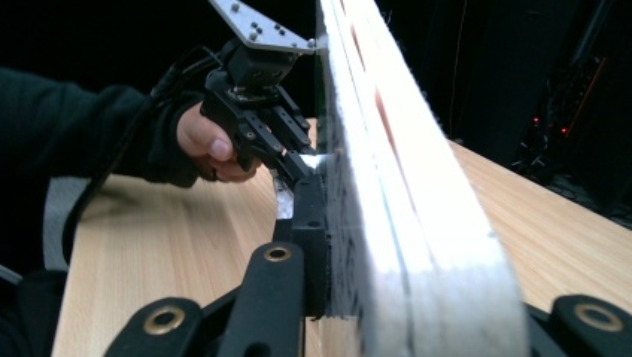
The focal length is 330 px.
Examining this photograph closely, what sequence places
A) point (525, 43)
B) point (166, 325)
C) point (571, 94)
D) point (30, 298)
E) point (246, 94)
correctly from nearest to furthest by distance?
point (166, 325) → point (246, 94) → point (30, 298) → point (525, 43) → point (571, 94)

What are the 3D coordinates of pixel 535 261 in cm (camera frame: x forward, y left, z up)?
(33.8, -23.2, -8.7)

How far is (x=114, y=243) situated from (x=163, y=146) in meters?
0.108

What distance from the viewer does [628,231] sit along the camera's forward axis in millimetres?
397

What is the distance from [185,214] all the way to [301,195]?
287 mm

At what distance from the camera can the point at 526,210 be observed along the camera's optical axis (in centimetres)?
42.3

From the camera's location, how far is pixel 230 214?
0.369 meters

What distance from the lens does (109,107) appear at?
0.323 m

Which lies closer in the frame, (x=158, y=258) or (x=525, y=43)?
(x=158, y=258)

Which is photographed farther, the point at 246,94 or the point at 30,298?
the point at 30,298

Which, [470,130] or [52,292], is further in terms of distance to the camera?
[470,130]

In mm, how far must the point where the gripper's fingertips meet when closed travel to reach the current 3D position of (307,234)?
25

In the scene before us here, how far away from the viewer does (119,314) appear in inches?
9.80

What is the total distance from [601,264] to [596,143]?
4.552 feet

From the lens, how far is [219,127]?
0.261 m

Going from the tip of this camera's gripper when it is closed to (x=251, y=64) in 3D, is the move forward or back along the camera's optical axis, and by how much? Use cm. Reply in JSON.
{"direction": "forward", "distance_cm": 12.8}

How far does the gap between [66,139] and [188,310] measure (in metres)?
0.349

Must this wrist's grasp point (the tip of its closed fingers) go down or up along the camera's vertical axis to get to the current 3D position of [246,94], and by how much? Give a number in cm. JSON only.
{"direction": "up", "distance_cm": 7.5}

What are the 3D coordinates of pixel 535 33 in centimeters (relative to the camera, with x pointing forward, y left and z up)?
(133.7, -91.7, 60.4)

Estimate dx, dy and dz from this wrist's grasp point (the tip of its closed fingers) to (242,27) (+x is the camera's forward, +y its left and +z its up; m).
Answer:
(0.120, 0.062, 0.116)

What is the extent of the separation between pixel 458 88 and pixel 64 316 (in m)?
1.646

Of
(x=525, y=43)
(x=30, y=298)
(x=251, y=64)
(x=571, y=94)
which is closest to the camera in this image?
(x=251, y=64)

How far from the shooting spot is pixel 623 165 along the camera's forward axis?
1.237 metres

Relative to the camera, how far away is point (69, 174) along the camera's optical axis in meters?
0.347

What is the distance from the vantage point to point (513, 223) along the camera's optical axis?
394mm

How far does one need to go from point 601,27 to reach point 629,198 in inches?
29.96

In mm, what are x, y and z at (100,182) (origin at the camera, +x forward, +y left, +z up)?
(326, 218, -4)
